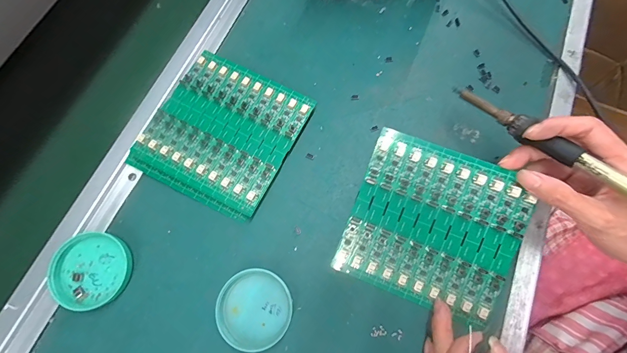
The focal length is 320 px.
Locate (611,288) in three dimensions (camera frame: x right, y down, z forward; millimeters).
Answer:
(337, 127, 364)

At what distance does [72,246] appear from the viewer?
0.967ft

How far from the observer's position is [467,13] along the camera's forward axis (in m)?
0.387

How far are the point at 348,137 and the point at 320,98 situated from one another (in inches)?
2.17

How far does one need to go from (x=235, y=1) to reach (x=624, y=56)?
1102mm

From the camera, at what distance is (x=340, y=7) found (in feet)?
1.305

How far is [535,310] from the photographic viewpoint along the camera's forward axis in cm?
37.3

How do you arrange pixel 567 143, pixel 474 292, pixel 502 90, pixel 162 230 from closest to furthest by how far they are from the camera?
pixel 567 143
pixel 474 292
pixel 162 230
pixel 502 90

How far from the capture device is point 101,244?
0.303 m

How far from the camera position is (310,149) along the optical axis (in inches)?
13.20

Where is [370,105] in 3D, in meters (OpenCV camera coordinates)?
(0.062, -0.077, 0.351)

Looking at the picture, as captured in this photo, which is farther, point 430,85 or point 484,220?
point 430,85

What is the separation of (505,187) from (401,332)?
0.151 m

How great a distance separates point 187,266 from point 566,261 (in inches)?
17.28

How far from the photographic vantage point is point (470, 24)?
38.2cm

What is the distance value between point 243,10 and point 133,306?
0.350 meters

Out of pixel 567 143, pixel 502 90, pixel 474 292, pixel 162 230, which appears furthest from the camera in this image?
pixel 502 90

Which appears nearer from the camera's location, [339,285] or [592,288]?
[339,285]

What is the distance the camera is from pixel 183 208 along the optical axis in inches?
12.58

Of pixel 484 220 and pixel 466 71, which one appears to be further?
pixel 466 71

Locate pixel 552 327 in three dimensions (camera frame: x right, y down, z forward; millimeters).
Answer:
(268, 169, 360)

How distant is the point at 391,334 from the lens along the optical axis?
0.909 ft

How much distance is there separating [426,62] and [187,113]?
0.876 ft
